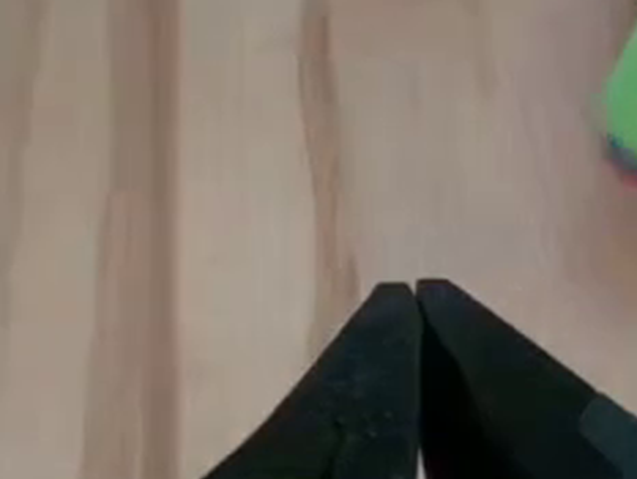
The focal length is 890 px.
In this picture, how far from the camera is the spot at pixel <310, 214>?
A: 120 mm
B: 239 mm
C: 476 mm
B
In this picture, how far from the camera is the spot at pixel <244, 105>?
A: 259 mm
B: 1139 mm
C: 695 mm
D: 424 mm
A
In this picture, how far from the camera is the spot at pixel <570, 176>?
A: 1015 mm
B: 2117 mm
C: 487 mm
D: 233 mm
D
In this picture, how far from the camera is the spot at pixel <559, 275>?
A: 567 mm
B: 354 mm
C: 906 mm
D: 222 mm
D
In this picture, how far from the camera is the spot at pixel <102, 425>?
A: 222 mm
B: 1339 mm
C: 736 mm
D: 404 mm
A
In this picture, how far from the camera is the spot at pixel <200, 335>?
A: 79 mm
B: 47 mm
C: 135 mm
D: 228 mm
D
